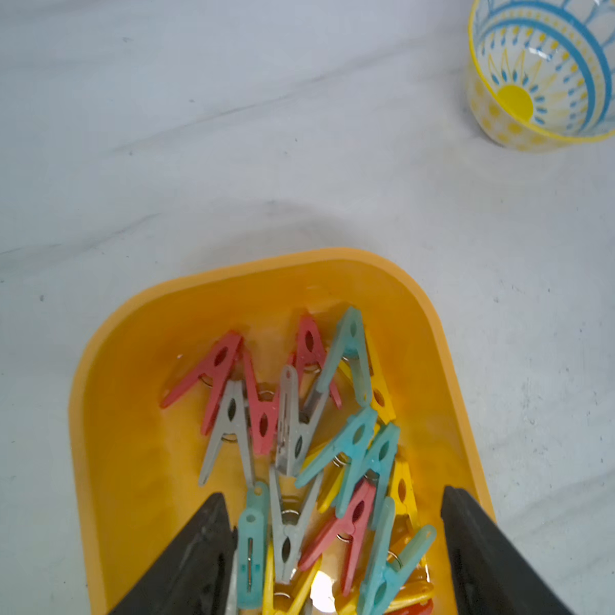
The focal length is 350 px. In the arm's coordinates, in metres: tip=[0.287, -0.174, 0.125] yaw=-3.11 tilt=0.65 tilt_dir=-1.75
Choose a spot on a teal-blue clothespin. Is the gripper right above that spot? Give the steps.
Teal-blue clothespin: at (385, 579)
Spot straight below the gripper: (298, 439)
Offset right in the picture: about 0.046 m
Offset up in the picture: about -0.068 m
Picture right, in the arm's axes = (cos(yaw), sin(yaw)) = (cos(-3.11), sin(-3.11)) = (-1.000, -0.032)
Picture up, in the arm's axes = (-sin(yaw), cos(yaw)) = (0.032, -1.000)
Move = offset right * picture right + offset up * picture up = 0.046 * (-1.000, -0.032) + (-0.068) * (0.032, -1.000) = (-0.048, 0.067) m
Goal = tip + move = (0.287, -0.174) + (-0.048, 0.067) = (0.239, -0.107) m
Length of the move = sqrt((-0.048)^2 + 0.067^2) = 0.082 m
Lined up (within 0.02 m)? 0.082 >= 0.02, so no
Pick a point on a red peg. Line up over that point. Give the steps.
Red peg: at (214, 366)
Spot straight below the gripper: (298, 439)
Offset right in the picture: about -0.046 m
Offset up in the picture: about 0.035 m
Picture right, in the arm's axes = (cos(yaw), sin(yaw)) = (cos(-3.11), sin(-3.11)) = (-1.000, -0.032)
Picture up, in the arm's axes = (-sin(yaw), cos(yaw)) = (0.032, -1.000)
Move = offset right * picture right + offset up * picture up = -0.046 * (-1.000, -0.032) + 0.035 * (0.032, -1.000) = (0.047, -0.034) m
Goal = tip + move = (0.287, -0.174) + (0.047, -0.034) = (0.334, -0.208) m
Length of the move = sqrt(0.047^2 + (-0.034)^2) = 0.058 m
Already lined up (within 0.02 m)? 0.058 >= 0.02, so no
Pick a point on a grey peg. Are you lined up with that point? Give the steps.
Grey peg: at (231, 417)
Spot straight below the gripper: (298, 439)
Offset right in the picture: about -0.036 m
Offset up in the picture: about 0.010 m
Picture right, in the arm's axes = (cos(yaw), sin(yaw)) = (cos(-3.11), sin(-3.11)) = (-1.000, -0.032)
Picture up, in the arm's axes = (-sin(yaw), cos(yaw)) = (0.032, -1.000)
Move = offset right * picture right + offset up * picture up = -0.036 * (-1.000, -0.032) + 0.010 * (0.032, -1.000) = (0.036, -0.009) m
Goal = tip + move = (0.287, -0.174) + (0.036, -0.009) = (0.323, -0.183) m
Length of the move = sqrt(0.036^2 + (-0.009)^2) = 0.037 m
Lined up (within 0.02 m)? 0.037 >= 0.02, so no
